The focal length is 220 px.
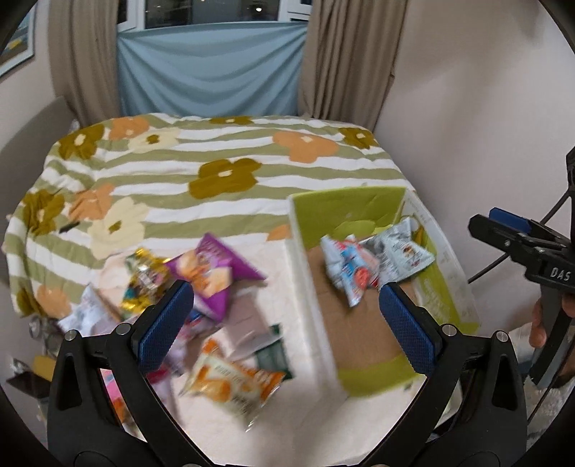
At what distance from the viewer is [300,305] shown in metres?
0.354

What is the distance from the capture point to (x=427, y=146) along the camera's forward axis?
0.909 metres

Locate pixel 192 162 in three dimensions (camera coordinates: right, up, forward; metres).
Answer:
(-0.388, 0.232, 0.831)

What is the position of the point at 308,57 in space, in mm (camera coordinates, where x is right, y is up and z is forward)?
(118, 905, 993)

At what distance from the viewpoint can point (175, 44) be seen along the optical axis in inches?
35.23

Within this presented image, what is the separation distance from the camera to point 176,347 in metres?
0.225

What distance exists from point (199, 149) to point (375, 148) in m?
0.873

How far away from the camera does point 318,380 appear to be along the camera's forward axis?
27.1 cm

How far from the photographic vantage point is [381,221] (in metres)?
0.447

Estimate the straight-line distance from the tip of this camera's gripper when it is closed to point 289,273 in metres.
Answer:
0.274

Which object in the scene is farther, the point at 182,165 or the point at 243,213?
the point at 182,165

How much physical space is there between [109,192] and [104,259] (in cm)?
32.9

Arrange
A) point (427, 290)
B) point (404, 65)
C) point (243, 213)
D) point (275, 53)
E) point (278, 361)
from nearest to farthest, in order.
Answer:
point (278, 361) < point (427, 290) < point (243, 213) < point (404, 65) < point (275, 53)

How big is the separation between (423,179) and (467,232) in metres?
0.375

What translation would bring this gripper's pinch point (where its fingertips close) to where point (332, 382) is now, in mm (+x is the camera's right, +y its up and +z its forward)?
(46, -133, 50)

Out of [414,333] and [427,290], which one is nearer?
[414,333]

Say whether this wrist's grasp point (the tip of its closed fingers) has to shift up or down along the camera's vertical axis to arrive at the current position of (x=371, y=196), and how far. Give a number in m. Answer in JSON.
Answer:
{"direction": "up", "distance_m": 0.078}

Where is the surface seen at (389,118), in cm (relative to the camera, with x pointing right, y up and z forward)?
(63.3, 62.7, 117.4)

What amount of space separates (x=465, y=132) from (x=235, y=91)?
4.355 ft

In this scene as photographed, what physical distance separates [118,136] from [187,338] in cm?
112.8

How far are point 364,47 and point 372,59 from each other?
92 millimetres

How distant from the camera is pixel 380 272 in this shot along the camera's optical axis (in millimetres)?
368

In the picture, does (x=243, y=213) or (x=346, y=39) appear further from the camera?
(x=346, y=39)

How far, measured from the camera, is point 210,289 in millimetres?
290

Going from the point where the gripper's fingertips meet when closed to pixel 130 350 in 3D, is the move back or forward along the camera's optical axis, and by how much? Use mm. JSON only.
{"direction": "back", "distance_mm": 77}

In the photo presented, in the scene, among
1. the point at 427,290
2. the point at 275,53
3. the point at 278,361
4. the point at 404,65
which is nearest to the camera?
the point at 278,361

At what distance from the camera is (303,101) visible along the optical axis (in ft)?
4.163
